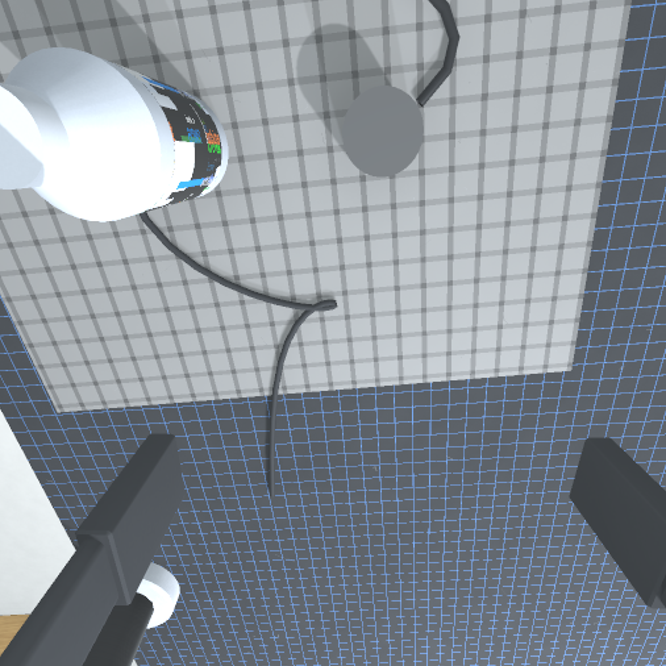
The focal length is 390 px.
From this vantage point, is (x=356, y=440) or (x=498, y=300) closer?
(x=498, y=300)

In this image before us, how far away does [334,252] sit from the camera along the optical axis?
0.917 feet

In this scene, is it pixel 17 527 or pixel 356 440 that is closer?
pixel 356 440

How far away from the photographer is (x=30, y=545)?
5.850 feet

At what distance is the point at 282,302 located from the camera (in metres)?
0.292

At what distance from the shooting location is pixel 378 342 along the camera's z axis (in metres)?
0.308

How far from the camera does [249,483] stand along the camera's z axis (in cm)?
37.4

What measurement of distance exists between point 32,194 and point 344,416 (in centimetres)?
27.7

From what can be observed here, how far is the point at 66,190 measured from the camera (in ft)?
0.488

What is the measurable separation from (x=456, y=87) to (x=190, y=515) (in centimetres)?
42.4

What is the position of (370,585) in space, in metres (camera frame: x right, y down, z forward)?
(0.042, 0.278, 0.431)

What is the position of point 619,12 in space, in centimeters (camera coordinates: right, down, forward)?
(16.2, -18.1, 21.9)

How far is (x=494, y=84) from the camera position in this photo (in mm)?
235

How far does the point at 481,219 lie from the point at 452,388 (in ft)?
0.450

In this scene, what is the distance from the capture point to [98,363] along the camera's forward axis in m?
0.323

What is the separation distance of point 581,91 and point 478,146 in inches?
2.56

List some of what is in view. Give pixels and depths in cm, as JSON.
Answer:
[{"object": "bottle", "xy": [95, 137], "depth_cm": 14.2}, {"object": "cylinder", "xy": [382, 130], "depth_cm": 21.5}]

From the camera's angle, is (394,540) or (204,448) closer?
(204,448)
